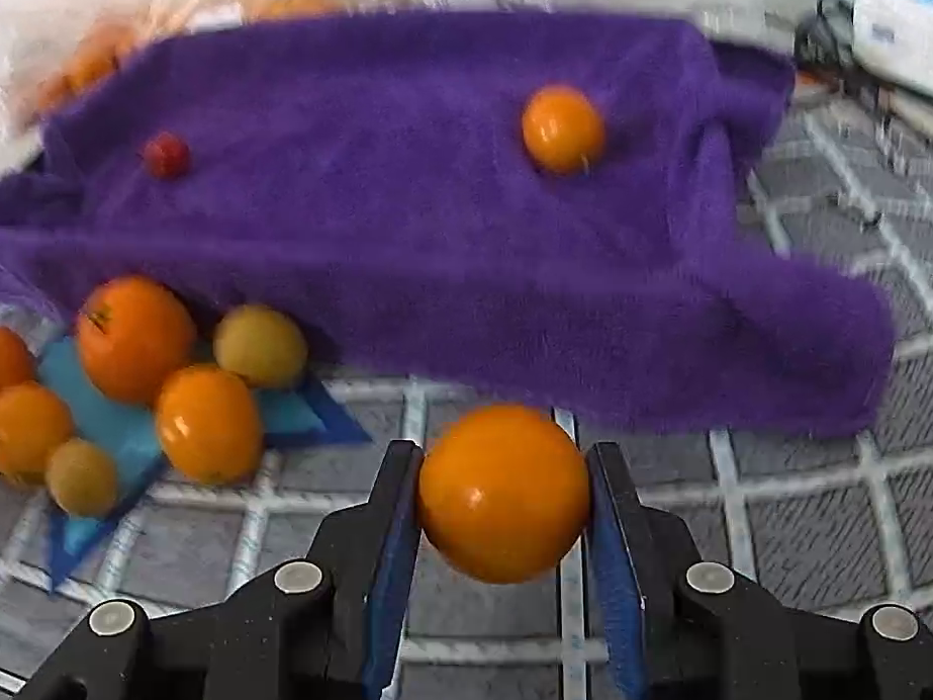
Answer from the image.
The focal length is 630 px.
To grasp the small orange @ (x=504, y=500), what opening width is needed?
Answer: It's about 2.9cm across.
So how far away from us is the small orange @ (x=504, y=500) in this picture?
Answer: That's 9.5cm.
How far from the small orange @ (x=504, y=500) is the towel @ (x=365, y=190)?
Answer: Around 17.6cm.
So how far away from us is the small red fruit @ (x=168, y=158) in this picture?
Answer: I'd say 26.0cm.
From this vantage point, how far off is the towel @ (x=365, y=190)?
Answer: Roughly 24.4cm.
